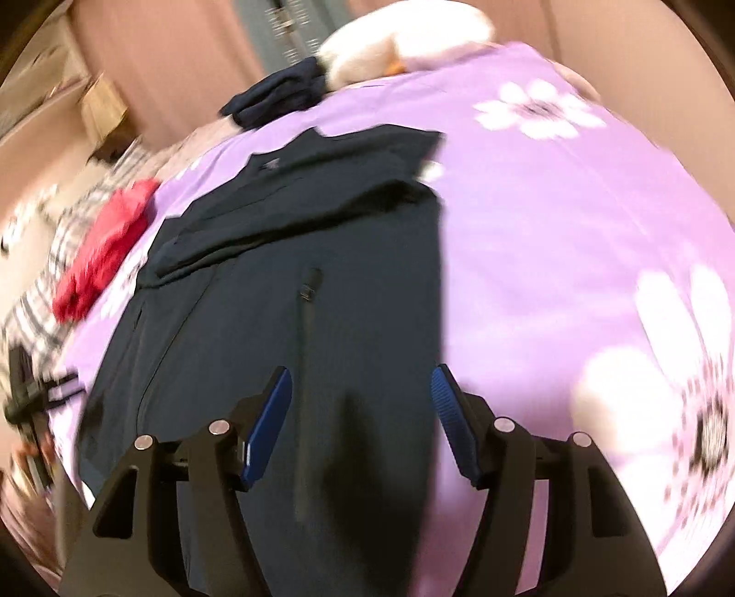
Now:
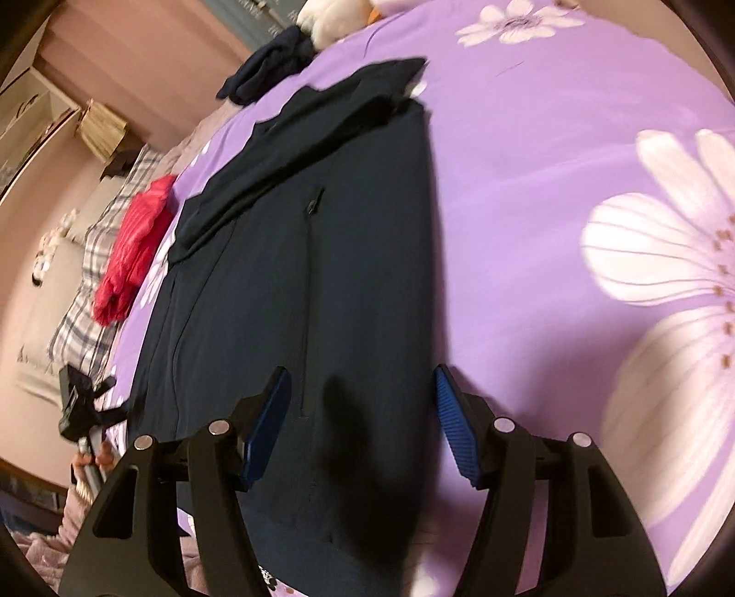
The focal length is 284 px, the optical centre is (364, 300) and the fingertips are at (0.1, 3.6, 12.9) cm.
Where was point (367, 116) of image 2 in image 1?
[377, 196]
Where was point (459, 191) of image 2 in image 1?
[466, 315]
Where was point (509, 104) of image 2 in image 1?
[527, 220]
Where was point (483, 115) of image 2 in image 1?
[500, 229]
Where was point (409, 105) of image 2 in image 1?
[424, 196]
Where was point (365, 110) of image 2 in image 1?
[378, 191]
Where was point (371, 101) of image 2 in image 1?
[386, 184]
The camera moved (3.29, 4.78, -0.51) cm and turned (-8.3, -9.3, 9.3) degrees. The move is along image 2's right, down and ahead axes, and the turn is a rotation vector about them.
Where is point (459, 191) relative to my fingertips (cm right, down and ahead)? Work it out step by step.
Same point in image 1: (466, 315)
Lens distortion: too large to triangulate
Estimated depth ~ 16.6 cm
Right of the camera ~ 6.1 cm
Down from the camera ~ -7.0 cm
Offset = (right, down, depth) - fingertips = (6.1, -7.0, 16.6) - (0.1, 3.6, 12.9) = (6.0, -10.6, 3.7) cm
Between the fingers? no
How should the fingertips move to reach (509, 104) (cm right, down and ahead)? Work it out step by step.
Same point in image 1: (527, 220)
Lens distortion: too large to triangulate
Estimated depth ~ 18.0 cm
Right of the camera ~ 12.7 cm
Down from the camera ~ -17.1 cm
Offset = (right, down, depth) - fingertips = (12.7, -17.1, 18.0) - (0.1, 3.6, 12.9) = (12.6, -20.7, 5.1) cm
Between the fingers? no
